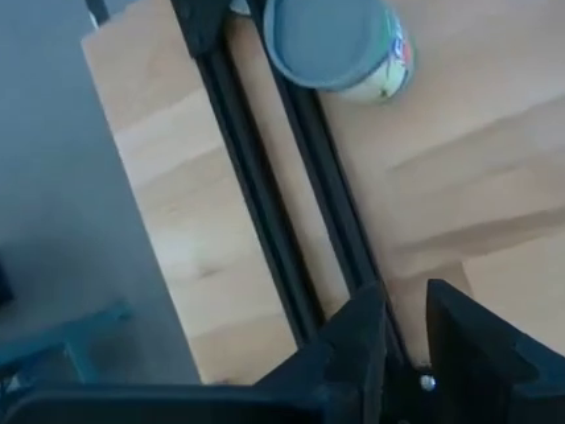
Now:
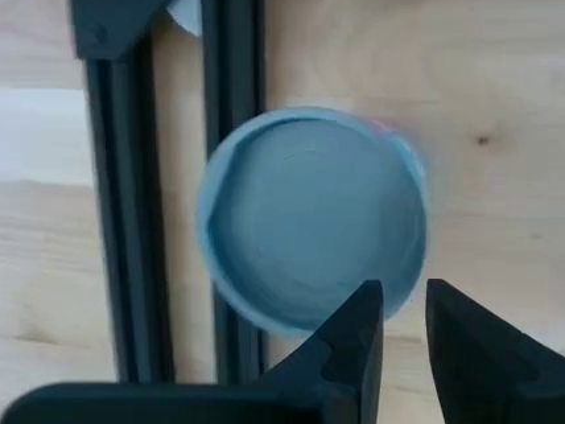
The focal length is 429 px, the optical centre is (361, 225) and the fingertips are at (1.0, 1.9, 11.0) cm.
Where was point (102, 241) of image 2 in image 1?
[235, 177]
